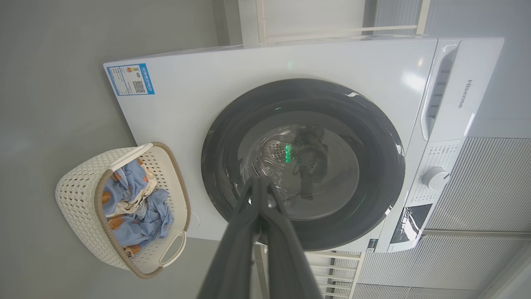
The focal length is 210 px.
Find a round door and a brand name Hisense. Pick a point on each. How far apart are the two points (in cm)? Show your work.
Round door: pixel (369, 124), depth ≈ 39.6 cm
Brand name Hisense: pixel (464, 94), depth ≈ 36.7 cm
Difference across the image ≈ 18.2 cm
Depth difference = 39.6 - 36.7 = 2.9 cm
Distance = √(difference across the image² + depth difference²) = √(18.2² + 2.9²) = 18.4 cm
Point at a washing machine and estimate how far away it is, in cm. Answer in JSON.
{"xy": [187, 104], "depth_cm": 47.3}
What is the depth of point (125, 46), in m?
0.549
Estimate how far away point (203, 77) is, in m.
0.436
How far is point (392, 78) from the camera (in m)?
0.376
